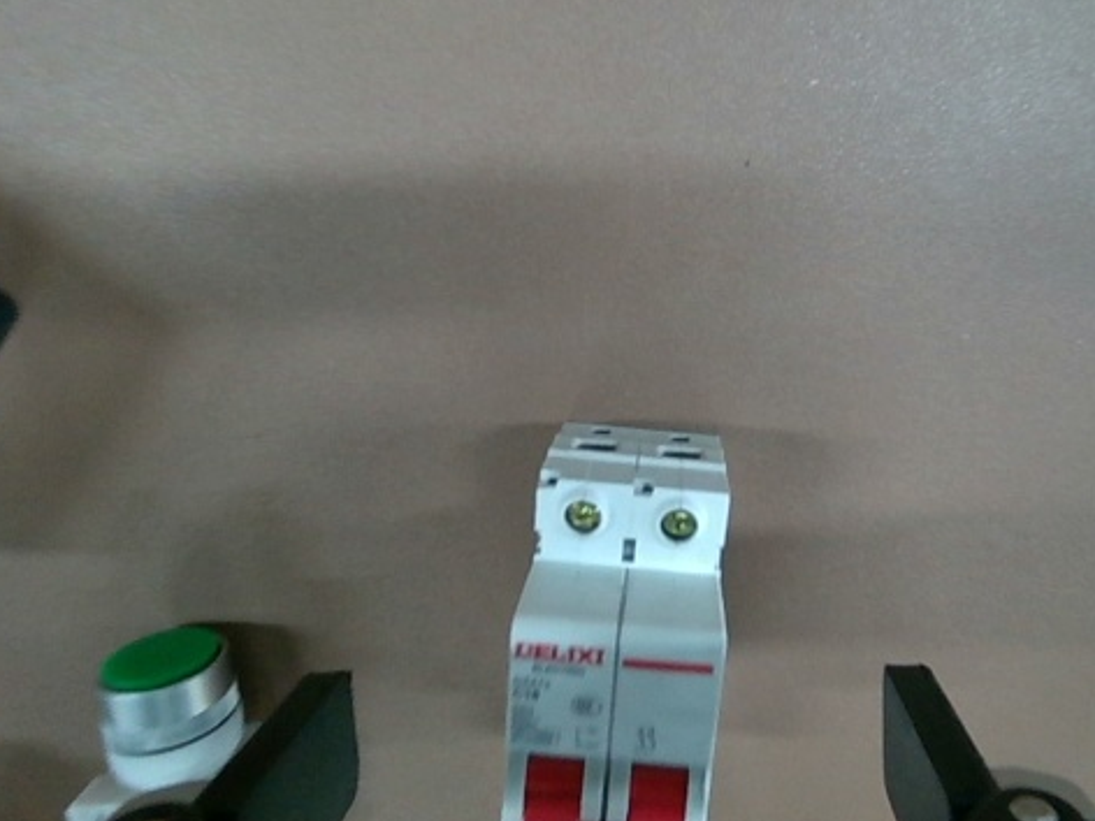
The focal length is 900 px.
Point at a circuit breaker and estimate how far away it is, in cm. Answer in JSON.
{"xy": [618, 643], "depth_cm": 15.1}
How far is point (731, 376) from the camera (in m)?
0.204
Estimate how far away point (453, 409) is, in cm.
20.6
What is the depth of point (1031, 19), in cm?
18.6
